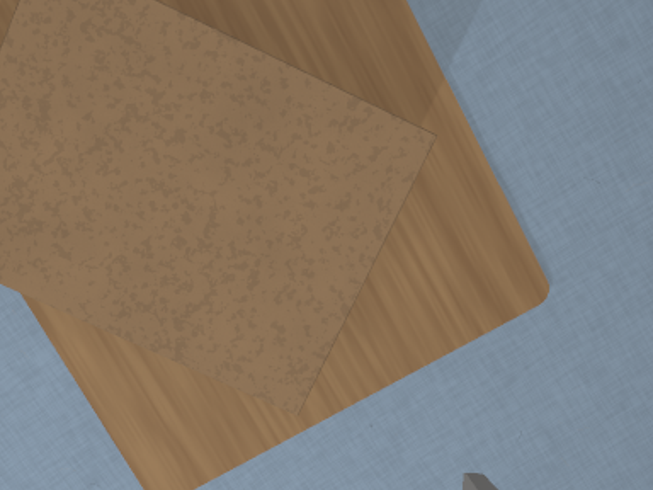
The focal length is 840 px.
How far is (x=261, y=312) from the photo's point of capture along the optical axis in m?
0.420

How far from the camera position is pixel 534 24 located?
19.00 inches

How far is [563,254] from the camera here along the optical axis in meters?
0.503

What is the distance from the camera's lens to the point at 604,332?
51.2 cm

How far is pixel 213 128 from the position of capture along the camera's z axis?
405mm

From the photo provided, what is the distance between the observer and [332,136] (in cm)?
41.1
